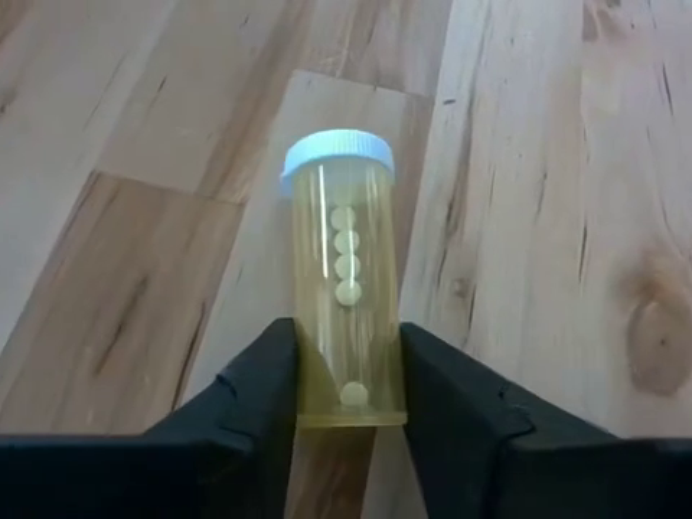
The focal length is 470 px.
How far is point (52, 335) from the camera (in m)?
0.106
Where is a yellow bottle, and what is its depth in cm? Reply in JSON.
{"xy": [339, 170], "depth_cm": 11.0}
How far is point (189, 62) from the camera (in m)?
0.136
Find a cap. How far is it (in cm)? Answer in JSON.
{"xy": [332, 143], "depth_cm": 10.9}
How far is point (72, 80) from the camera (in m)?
0.132
